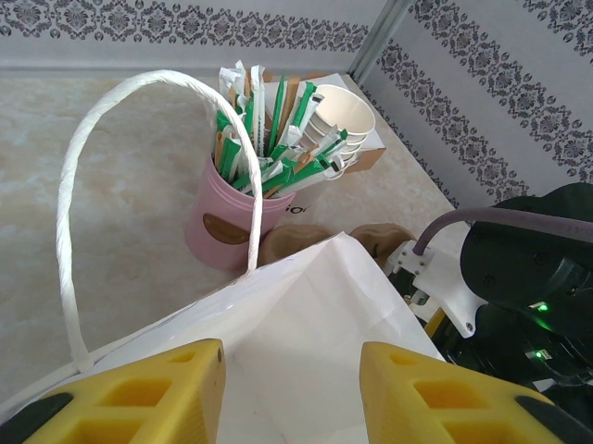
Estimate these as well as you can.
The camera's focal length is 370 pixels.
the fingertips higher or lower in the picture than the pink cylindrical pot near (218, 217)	lower
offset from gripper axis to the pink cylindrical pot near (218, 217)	80 mm left, 93 mm down
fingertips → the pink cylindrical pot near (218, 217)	311 mm
